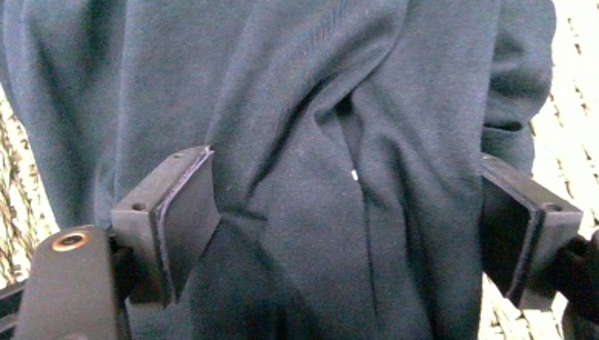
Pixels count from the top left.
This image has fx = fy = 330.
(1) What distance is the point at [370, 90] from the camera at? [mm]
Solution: Depth: 89 millimetres.
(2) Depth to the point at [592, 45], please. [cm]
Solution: Roughly 12.5 centimetres.
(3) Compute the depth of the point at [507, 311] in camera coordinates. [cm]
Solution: It's 13.0 centimetres away.
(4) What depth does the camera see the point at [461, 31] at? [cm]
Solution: I'd say 8.5 centimetres.
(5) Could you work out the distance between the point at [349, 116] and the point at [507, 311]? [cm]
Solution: About 10.6 centimetres.
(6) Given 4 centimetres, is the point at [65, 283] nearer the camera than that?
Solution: No.
